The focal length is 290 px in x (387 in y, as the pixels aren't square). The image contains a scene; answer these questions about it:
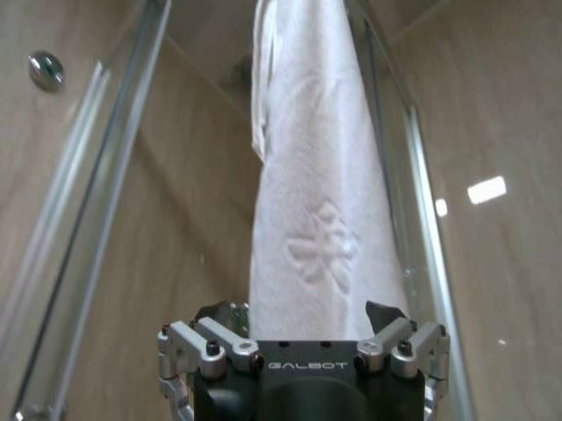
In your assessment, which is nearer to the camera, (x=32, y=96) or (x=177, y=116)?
(x=32, y=96)

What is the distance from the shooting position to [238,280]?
1149 mm

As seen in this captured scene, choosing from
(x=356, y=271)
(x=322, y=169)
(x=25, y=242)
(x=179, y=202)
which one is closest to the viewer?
(x=356, y=271)

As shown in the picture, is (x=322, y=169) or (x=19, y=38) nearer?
(x=322, y=169)

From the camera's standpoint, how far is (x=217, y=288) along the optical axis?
3.509ft

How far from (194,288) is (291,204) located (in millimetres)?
753

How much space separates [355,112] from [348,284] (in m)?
0.182

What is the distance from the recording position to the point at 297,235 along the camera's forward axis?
1.101 feet

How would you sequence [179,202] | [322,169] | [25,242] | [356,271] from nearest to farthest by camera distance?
1. [356,271]
2. [322,169]
3. [25,242]
4. [179,202]

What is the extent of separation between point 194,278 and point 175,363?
0.913 meters

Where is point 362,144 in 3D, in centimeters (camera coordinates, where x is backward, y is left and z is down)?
(-37.5, -10.0, -6.8)

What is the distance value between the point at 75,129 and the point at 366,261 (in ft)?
2.800

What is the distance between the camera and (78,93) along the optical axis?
82.0 cm

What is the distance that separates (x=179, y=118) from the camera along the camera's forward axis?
42.56 inches

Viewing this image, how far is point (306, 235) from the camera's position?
0.336 metres

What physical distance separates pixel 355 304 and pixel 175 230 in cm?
80.8

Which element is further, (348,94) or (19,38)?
(19,38)

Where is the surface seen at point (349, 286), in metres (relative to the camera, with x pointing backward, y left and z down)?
(-0.315, -0.070, 0.059)

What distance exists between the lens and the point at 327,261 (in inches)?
12.88

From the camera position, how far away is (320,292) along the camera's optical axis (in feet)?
1.030

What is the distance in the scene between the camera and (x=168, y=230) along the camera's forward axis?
3.139ft

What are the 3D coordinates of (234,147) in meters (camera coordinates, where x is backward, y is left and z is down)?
(-1.272, 0.226, -0.218)

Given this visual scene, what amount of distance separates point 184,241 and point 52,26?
0.585 meters
